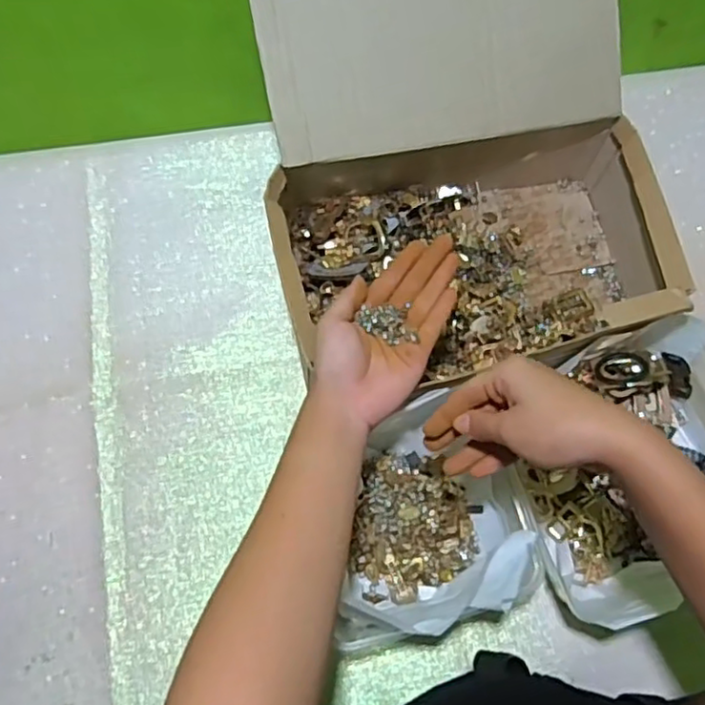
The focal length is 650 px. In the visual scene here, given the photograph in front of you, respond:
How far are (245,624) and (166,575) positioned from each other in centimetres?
21.4

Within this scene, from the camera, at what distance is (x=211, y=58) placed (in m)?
0.592

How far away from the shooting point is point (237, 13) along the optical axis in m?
0.568

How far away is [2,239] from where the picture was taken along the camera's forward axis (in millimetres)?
657

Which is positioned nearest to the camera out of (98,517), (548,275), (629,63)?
(98,517)

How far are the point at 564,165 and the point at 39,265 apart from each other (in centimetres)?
52.6

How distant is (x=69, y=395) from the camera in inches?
23.35

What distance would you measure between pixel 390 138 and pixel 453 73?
81 millimetres

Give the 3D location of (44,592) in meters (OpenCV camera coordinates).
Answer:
(-0.232, 0.181, 0.535)

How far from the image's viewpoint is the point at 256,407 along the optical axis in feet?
1.916

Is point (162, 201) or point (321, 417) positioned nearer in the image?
point (321, 417)

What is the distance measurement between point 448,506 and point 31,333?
0.402 metres

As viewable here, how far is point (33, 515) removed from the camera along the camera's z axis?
55.6 cm

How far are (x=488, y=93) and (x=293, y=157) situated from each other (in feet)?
0.607

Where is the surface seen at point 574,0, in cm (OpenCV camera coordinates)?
(19.3, -30.6, 53.4)

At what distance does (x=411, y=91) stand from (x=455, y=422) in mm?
307

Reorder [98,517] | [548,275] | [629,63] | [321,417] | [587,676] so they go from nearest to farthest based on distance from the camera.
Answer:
[321,417] → [587,676] → [98,517] → [548,275] → [629,63]

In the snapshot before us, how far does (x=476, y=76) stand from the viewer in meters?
0.559

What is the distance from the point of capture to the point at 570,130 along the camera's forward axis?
0.590 meters

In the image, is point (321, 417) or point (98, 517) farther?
point (98, 517)

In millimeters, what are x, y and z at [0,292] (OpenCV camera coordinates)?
(-327, -58, 638)

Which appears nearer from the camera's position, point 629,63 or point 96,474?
point 96,474

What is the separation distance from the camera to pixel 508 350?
21.45 inches
